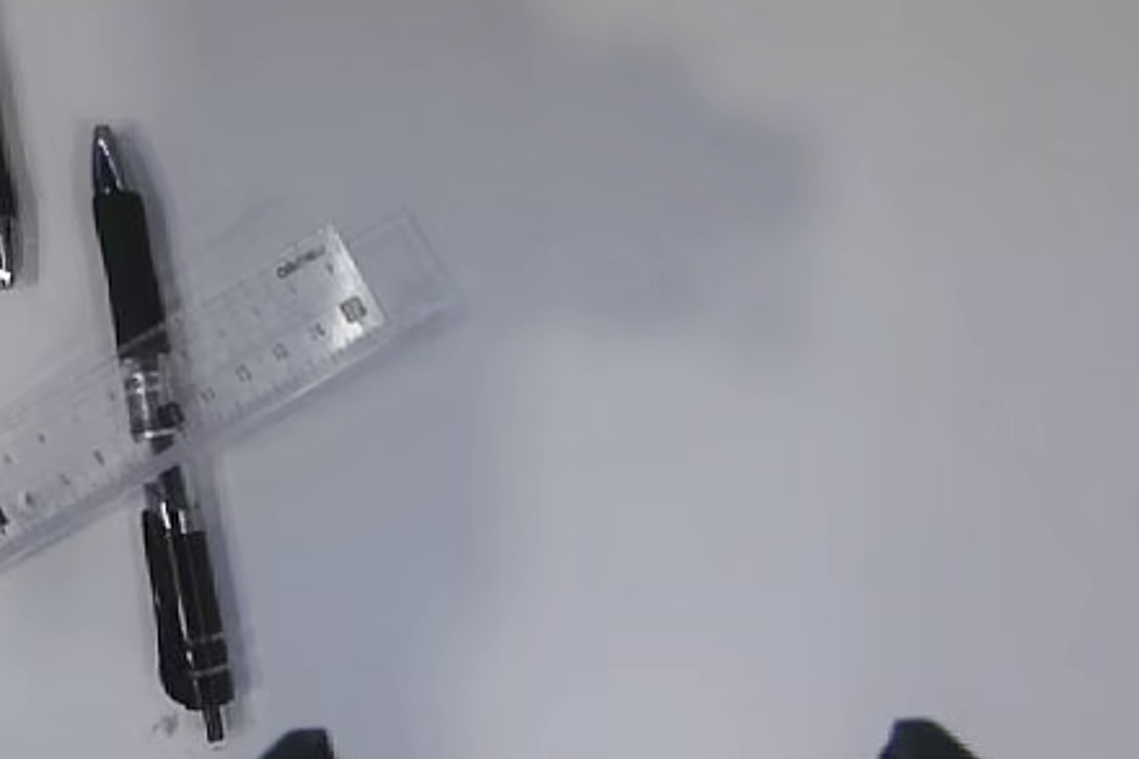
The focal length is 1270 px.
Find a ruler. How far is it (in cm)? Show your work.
Pixel: (42, 467)
Edge pixels: (77, 364), (144, 483)
Size in the image = √((144 - 77)² + (483 - 364)²) = 137 px
Actual size ≈ 3.3 cm
Depth = focal length · actual size / size in the image = 1270 · 3.3 / 137 = 30.6 cm
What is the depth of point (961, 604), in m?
0.320
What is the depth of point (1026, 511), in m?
0.318
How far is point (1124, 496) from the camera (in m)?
0.318
